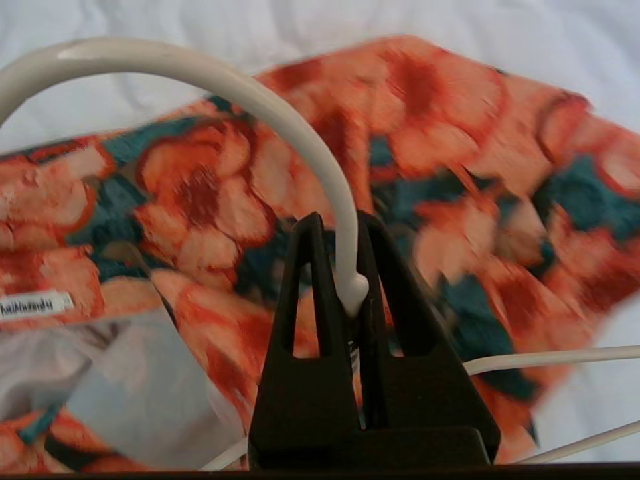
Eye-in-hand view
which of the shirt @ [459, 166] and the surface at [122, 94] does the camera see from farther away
Probably the surface at [122, 94].
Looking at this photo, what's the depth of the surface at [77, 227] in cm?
It's roughly 26.5 cm from the lens.
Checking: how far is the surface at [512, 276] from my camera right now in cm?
The camera is 27.6 cm from the surface at [512, 276].
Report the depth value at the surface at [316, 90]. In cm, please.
The camera is 25.3 cm from the surface at [316, 90].
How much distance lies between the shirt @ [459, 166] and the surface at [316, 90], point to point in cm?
That's roughly 9.5 cm.
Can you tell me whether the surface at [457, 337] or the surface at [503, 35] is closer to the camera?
The surface at [457, 337] is closer to the camera.
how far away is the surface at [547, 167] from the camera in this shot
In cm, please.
The depth is 27.6 cm.
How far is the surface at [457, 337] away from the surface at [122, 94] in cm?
Roughly 28.0 cm.
